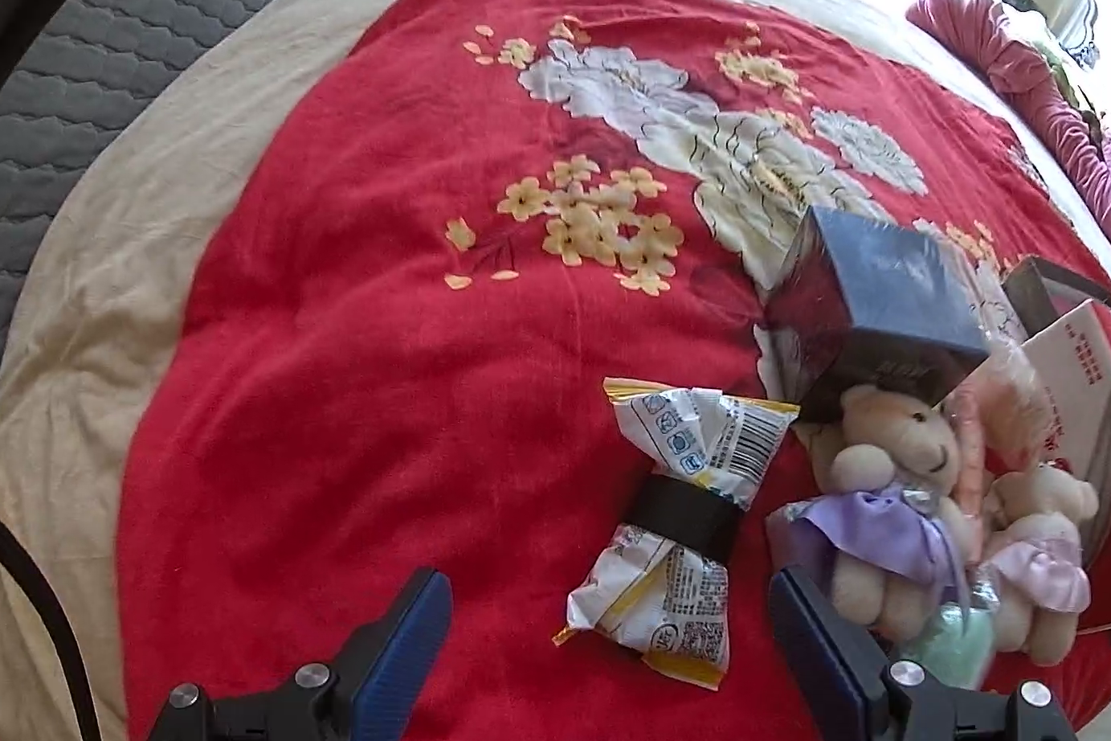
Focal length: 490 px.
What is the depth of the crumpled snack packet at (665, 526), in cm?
16.4
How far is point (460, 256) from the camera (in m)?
0.208
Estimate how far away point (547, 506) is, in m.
0.172
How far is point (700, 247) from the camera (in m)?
0.239
